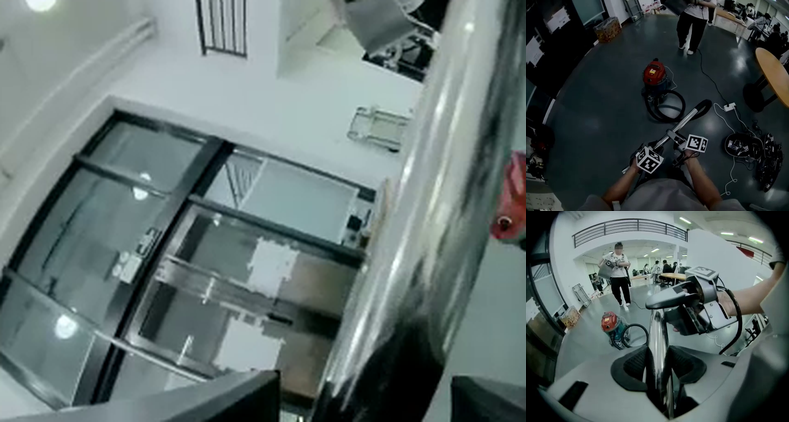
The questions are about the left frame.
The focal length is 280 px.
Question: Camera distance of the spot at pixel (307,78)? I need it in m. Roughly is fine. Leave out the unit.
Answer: 4.2

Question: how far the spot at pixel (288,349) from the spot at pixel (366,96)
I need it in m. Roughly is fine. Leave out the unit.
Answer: 3.7

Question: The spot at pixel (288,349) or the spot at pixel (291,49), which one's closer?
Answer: spot at pixel (288,349)

